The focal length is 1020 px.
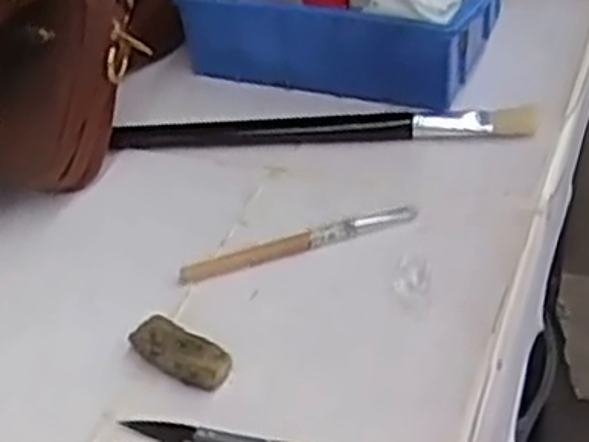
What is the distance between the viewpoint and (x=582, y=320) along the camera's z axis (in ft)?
3.481

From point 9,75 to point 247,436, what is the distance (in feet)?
0.882

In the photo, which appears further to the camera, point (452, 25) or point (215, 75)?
point (215, 75)

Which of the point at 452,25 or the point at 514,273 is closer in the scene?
the point at 514,273

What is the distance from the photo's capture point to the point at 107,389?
1.593 feet

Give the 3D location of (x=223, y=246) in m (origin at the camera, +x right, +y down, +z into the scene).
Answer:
(-0.039, 0.014, 0.567)

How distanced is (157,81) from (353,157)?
186mm

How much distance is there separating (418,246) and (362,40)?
0.498 feet

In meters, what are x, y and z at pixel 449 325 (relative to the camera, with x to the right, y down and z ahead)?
(0.075, 0.050, 0.495)

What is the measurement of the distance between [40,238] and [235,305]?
138mm

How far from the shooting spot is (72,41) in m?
0.571

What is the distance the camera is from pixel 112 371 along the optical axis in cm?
49.1

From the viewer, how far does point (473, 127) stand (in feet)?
1.998

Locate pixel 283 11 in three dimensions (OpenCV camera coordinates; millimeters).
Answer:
(-7, -132, 637)

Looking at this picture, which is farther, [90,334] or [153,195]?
[153,195]

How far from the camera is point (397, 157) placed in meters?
0.600

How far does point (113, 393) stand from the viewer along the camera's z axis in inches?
19.01

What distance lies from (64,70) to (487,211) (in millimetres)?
249

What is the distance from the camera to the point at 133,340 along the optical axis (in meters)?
0.492

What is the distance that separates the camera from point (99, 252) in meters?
0.571

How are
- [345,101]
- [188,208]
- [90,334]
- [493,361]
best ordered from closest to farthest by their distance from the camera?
1. [493,361]
2. [90,334]
3. [188,208]
4. [345,101]

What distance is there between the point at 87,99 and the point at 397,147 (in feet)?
0.601

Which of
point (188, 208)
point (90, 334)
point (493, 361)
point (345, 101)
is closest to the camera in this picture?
point (493, 361)
